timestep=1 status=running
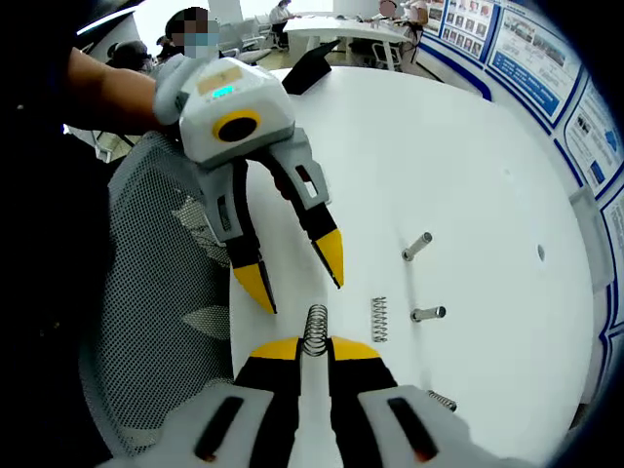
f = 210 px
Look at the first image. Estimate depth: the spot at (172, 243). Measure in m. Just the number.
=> 0.208
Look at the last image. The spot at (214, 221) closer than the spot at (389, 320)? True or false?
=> true
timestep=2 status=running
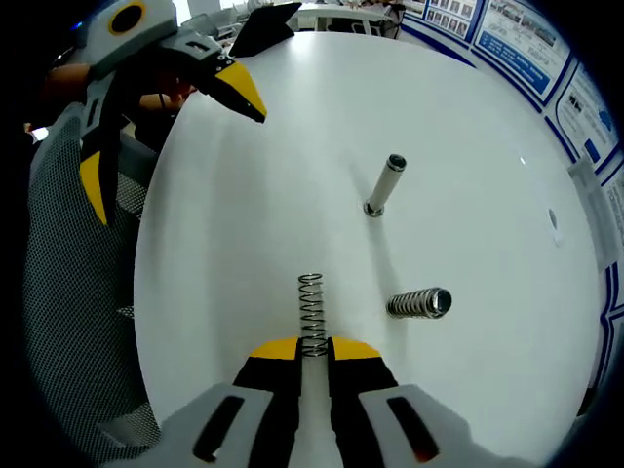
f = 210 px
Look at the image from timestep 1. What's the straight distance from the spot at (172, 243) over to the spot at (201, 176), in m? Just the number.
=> 0.127
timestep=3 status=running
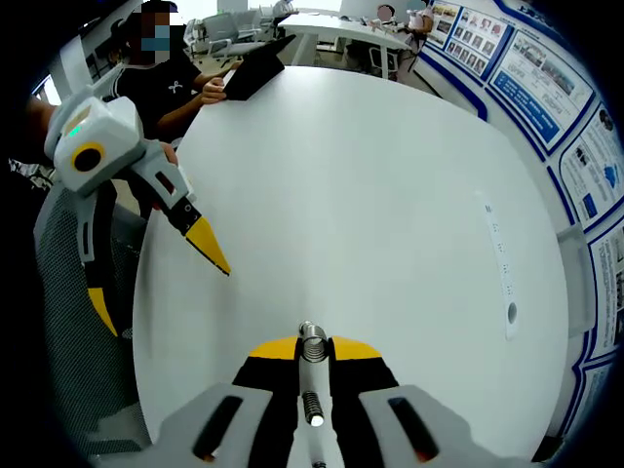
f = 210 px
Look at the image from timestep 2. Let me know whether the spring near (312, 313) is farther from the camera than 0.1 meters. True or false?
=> true
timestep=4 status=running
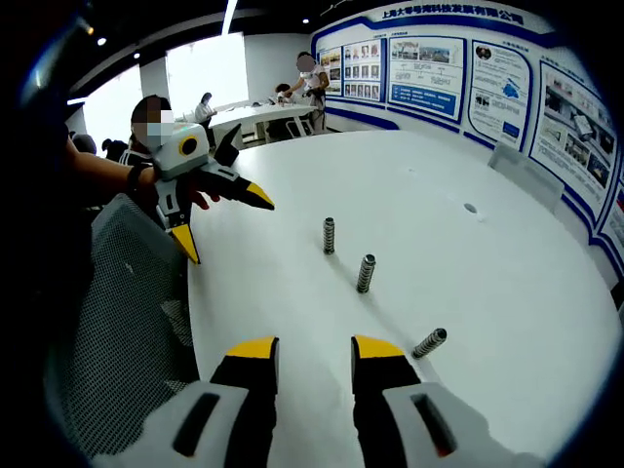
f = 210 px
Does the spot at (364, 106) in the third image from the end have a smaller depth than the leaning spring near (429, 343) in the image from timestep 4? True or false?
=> false
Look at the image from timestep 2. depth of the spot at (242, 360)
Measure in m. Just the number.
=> 0.119
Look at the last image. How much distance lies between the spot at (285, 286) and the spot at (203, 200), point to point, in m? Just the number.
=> 0.202
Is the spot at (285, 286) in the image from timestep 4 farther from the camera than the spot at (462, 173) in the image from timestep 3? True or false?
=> false
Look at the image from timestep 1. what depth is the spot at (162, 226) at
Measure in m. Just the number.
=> 0.196
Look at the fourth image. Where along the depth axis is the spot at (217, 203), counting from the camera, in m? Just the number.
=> 0.425
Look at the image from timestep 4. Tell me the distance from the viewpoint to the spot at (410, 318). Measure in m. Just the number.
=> 0.217
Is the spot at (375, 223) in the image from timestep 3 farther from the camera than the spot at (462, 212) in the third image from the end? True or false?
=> true
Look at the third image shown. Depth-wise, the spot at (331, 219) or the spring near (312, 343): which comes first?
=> spring near (312, 343)
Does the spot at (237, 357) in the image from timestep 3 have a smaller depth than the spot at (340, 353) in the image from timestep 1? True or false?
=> false
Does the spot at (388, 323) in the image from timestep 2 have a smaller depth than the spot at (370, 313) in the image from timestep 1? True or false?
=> true
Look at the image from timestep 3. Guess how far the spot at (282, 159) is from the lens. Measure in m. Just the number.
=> 0.278
